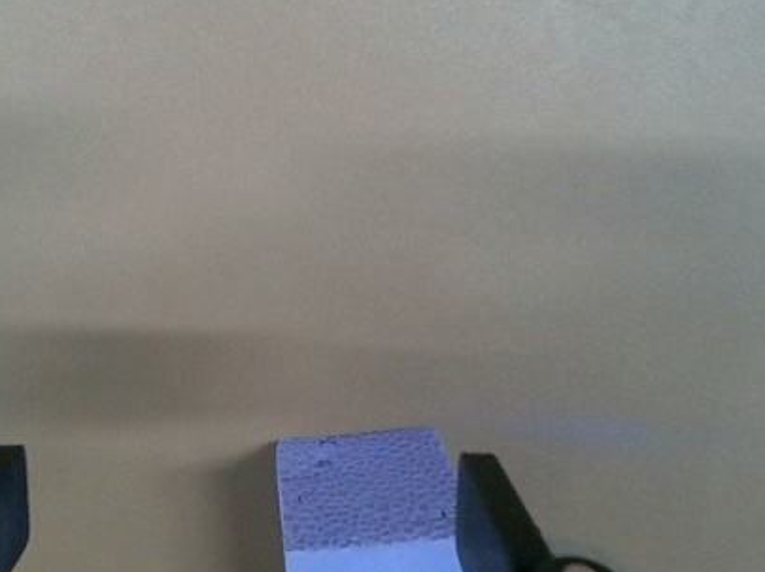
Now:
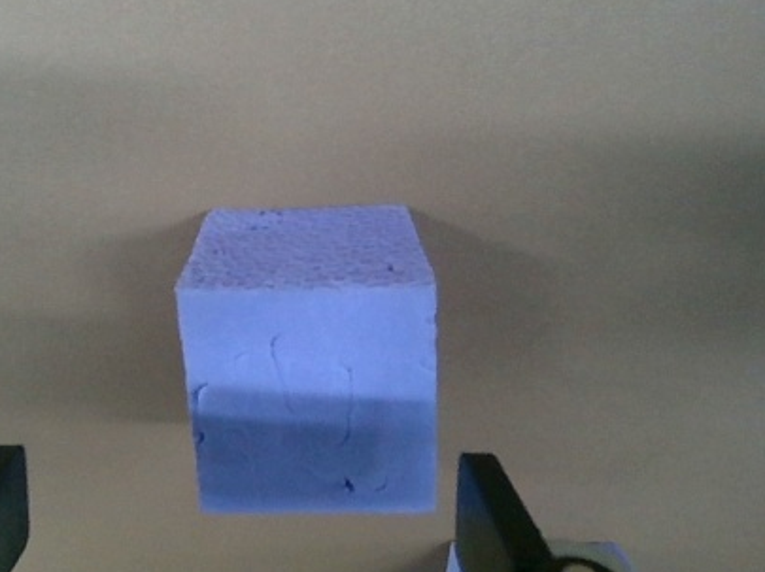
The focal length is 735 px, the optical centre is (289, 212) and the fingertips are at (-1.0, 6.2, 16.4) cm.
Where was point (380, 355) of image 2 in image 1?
out of view
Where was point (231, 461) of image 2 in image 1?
out of view
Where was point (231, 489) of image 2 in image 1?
out of view
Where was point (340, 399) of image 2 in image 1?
out of view
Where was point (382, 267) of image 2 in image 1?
[437, 514]
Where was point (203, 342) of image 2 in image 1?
out of view
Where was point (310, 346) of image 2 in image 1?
out of view
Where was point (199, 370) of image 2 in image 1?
out of view
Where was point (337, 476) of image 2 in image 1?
out of view
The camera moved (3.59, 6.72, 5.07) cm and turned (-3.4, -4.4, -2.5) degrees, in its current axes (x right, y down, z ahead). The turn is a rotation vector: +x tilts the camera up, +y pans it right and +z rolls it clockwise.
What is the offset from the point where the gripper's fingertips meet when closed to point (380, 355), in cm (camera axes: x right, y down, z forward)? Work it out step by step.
Match in image 1: out of view, so can't triangulate
Depth by eye ≈ 16.3 cm
Right of the camera = (x − centre x) × depth / focal length = (380 − 289) × 16.3 / 735 = 2.0 cm
Down from the camera = (y − centre y) × depth / focal length = (355 − 212) × 16.3 / 735 = 3.2 cm
From the fingertips = (right, down, depth) − fingertips = (2.0, 3.2, 16.3) − (-1.0, 6.2, 16.4) = (3.0, -3.0, -0.1) cm
Between the fingers? no
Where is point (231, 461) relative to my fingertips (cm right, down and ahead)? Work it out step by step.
Match in image 1: out of view, so can't triangulate
Depth by eye ≈ 17.2 cm
Right of the camera = (x − centre x) × depth / focal length = (231 − 289) × 17.2 / 735 = -1.4 cm
Down from the camera = (y − centre y) × depth / focal length = (461 − 212) × 17.2 / 735 = 5.8 cm
From the fingertips = (right, down, depth) − fingertips = (-1.4, 5.8, 17.2) − (-1.0, 6.2, 16.4) = (-0.4, -0.4, 0.8) cm
Between the fingers? maybe
